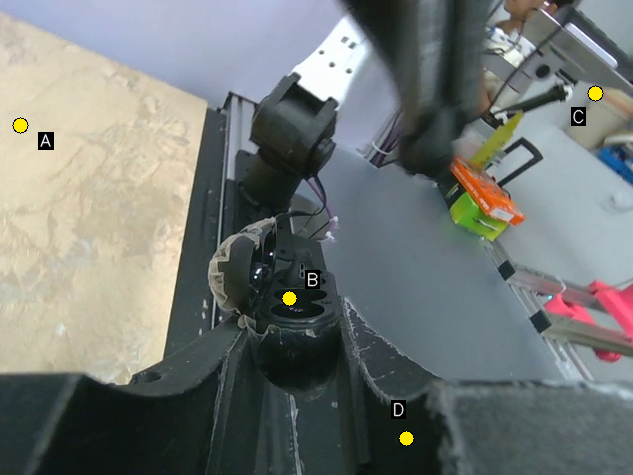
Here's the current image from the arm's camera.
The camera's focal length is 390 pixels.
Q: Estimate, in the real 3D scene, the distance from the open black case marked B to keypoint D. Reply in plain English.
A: The Euclidean distance from the open black case marked B to keypoint D measures 3.5 in.
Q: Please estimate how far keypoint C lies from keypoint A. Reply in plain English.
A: Going straight from keypoint C to keypoint A covers 116.7 in.
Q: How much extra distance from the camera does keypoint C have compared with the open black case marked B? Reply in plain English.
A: Taking the open black case marked B as the reference, keypoint C is farther away by 89.3 in.
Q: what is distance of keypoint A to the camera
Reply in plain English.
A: From where the picture was taken, keypoint A is about 15.1 in away.
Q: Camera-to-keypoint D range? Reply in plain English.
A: The camera sees keypoint D at a depth of 1.5 in.
